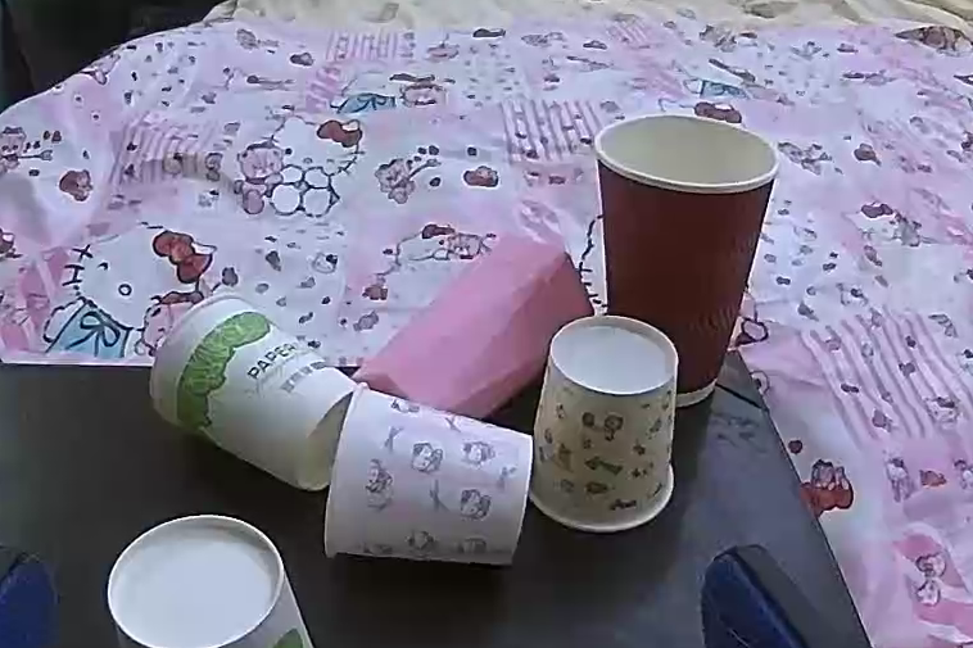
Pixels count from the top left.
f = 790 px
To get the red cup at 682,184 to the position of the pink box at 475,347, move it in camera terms 8 cm left, 7 cm down and 5 cm forward.
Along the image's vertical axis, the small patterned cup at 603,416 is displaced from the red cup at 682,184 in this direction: down.
